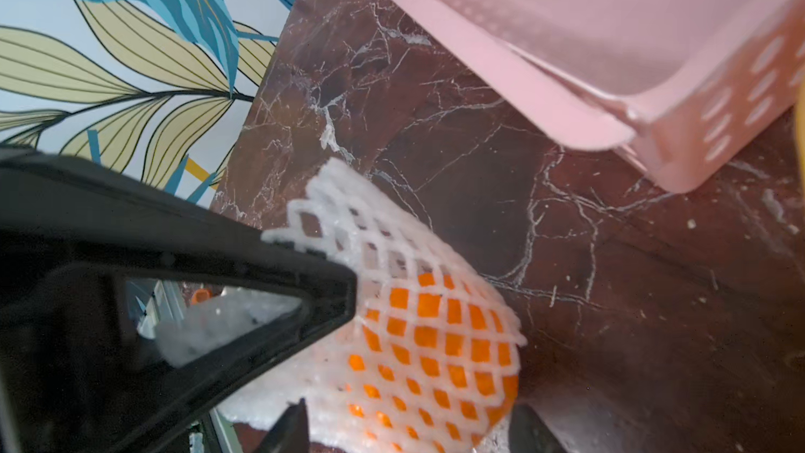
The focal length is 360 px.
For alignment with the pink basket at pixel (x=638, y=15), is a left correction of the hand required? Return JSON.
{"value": false}
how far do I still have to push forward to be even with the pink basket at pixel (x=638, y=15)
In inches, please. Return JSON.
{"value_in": 5.1}
